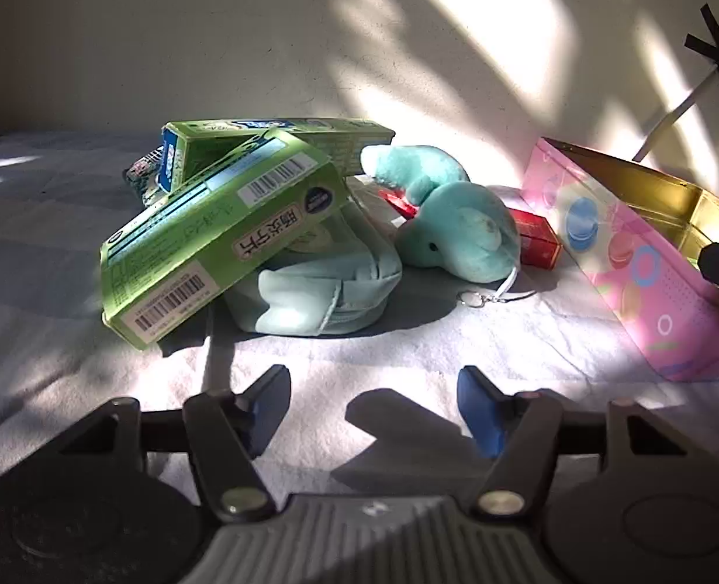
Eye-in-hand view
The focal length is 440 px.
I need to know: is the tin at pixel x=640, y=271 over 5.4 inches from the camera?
yes
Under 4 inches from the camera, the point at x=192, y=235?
no
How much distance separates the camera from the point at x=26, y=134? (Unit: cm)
About 40.0 centimeters.
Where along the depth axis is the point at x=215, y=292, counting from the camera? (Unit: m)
Maybe 0.195 meters.
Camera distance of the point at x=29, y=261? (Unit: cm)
Depth: 23.1 centimeters.
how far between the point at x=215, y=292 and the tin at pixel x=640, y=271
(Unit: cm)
Close to 27.5 centimeters.
